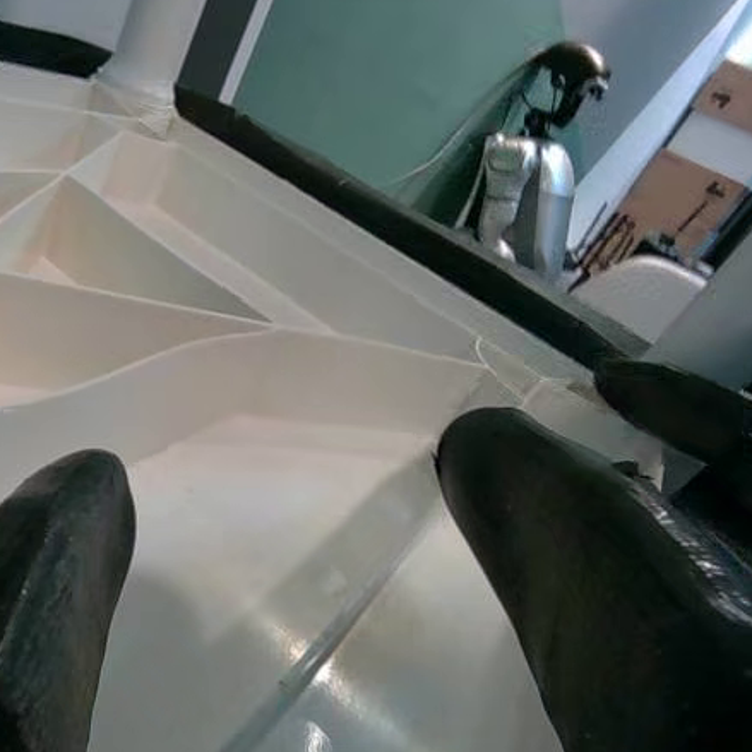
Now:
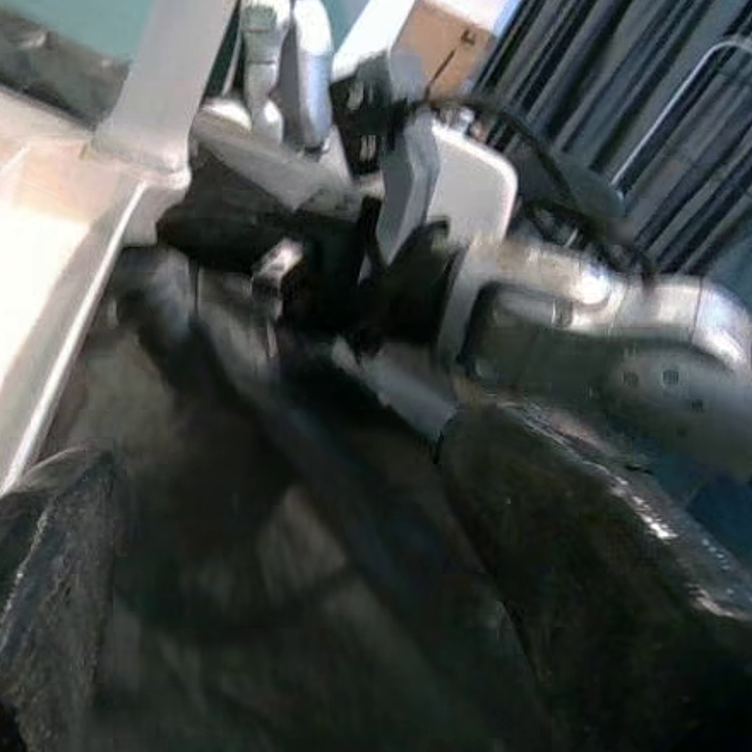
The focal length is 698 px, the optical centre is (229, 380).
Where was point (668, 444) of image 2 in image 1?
out of view
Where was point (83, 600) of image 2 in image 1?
on the gripper
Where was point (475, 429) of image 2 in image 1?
on the gripper
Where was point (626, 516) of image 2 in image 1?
on the gripper
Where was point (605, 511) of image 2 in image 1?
on the gripper
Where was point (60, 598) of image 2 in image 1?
on the gripper
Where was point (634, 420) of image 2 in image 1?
out of view
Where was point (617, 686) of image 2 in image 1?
on the gripper
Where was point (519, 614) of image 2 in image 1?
on the gripper
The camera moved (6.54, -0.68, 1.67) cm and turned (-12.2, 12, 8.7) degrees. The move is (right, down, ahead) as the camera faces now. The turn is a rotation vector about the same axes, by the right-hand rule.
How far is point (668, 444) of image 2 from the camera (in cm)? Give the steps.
Same point in image 1: out of view, so can't triangulate
Estimated depth ≈ 25.1 cm
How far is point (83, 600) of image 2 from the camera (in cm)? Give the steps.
Same point in image 1: it moves with the camera, so can't triangulate
Estimated depth ≈ 7.5 cm
